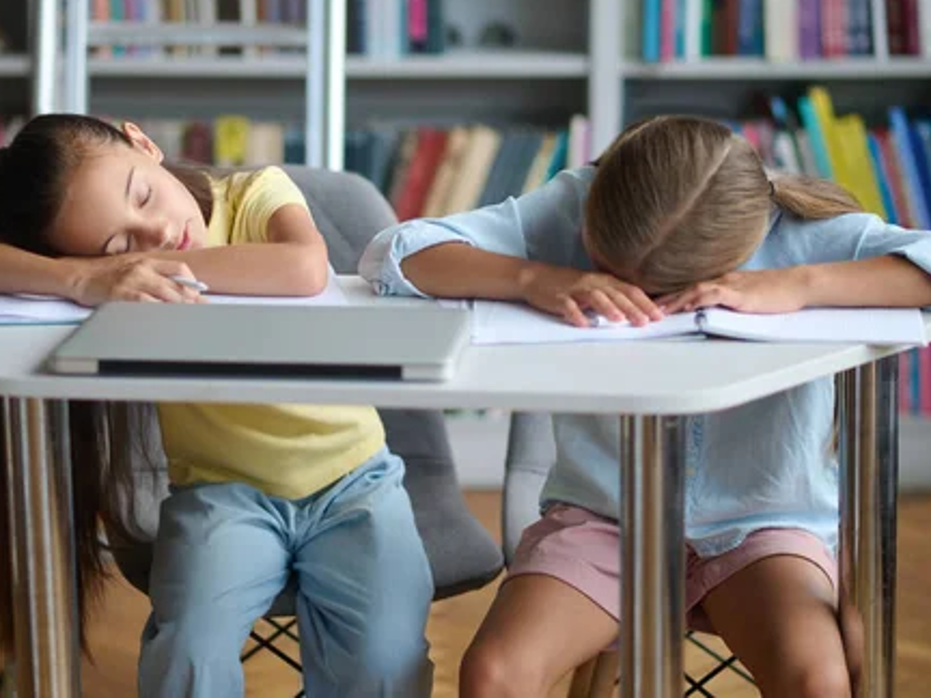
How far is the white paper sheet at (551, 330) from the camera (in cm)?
293.7
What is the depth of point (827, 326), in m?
2.935
